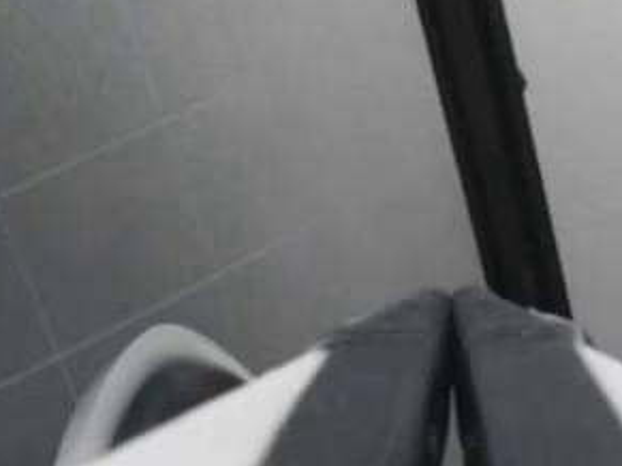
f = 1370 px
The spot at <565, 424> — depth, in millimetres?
79 millimetres

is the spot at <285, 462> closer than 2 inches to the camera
no

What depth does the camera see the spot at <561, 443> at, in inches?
3.0 inches

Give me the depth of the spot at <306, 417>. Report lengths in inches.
3.2 inches

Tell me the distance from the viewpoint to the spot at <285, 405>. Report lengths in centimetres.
8.4 centimetres

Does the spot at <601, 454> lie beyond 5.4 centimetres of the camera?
yes

